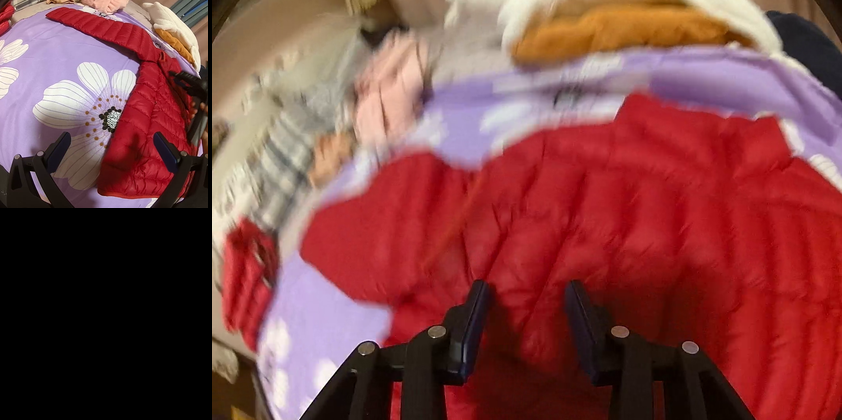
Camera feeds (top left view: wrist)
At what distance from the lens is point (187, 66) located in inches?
15.60

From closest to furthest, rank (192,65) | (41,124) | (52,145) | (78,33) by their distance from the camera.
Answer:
1. (52,145)
2. (41,124)
3. (78,33)
4. (192,65)

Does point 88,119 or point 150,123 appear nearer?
point 88,119

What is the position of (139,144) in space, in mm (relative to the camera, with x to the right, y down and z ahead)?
(53, 63, 136)

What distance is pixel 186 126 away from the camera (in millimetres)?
207

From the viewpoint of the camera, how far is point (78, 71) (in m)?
0.170

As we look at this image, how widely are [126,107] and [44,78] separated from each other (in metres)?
0.152

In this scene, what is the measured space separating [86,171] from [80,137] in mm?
51

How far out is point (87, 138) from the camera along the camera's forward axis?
0.441ft

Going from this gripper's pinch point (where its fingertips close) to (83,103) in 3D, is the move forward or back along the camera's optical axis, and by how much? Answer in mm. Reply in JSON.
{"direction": "forward", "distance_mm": 23}

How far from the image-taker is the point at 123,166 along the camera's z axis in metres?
0.113

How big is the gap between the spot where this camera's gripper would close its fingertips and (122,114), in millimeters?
44

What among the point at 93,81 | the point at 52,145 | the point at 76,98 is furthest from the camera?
the point at 93,81

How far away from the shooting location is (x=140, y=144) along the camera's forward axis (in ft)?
0.448

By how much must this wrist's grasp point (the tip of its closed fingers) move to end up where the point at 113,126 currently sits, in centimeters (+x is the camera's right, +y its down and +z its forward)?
(0.3, 0.1, 2.7)

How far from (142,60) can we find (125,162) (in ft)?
0.840

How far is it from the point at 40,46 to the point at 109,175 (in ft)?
0.890

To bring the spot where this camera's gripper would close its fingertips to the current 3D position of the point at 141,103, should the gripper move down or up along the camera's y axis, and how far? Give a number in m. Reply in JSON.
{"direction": "up", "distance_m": 0.036}

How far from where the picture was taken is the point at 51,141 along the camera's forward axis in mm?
113

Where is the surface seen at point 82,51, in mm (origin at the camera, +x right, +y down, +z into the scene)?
(-50, -116, 193)

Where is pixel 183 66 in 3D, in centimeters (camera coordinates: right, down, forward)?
(46.1, -22.5, 40.6)

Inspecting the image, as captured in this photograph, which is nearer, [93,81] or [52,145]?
[52,145]

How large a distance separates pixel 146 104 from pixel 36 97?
7.67 inches

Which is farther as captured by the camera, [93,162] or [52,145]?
[93,162]

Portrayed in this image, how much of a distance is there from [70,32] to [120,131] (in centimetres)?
26.8

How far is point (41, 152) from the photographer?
0.220ft

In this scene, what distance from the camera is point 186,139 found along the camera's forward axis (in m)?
0.183
